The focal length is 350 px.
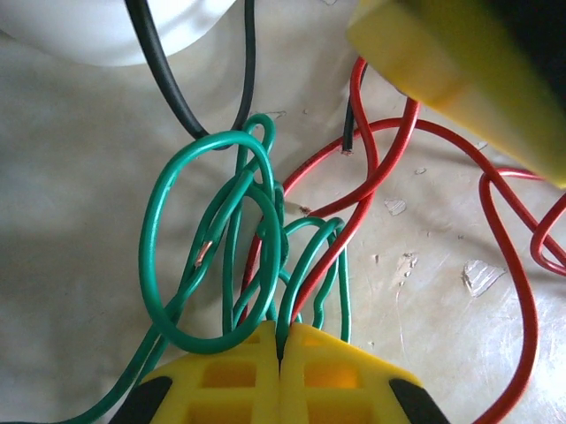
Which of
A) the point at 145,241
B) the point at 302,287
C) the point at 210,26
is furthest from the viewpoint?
the point at 210,26

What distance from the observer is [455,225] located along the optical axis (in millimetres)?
126

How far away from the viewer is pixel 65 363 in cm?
9.9

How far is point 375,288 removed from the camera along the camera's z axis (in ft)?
0.39

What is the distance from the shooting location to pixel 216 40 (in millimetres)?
112

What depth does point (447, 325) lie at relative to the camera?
12.3 centimetres

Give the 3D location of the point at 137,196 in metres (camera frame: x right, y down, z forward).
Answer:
(-0.042, -0.006, 0.105)

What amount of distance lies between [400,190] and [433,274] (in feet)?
0.11

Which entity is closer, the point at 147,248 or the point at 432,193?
the point at 147,248

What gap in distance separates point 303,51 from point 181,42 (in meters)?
0.04

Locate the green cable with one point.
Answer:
[155, 256]

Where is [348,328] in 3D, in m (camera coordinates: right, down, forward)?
(0.023, 0.037, 0.113)

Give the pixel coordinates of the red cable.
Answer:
(380, 169)

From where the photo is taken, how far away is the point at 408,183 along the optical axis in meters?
0.12

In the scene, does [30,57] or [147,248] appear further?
[30,57]

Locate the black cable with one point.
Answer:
(172, 88)

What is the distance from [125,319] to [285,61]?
0.10 m

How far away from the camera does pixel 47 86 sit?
0.334 ft

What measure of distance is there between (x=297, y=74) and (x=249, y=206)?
4.8cm

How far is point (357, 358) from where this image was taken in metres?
0.07
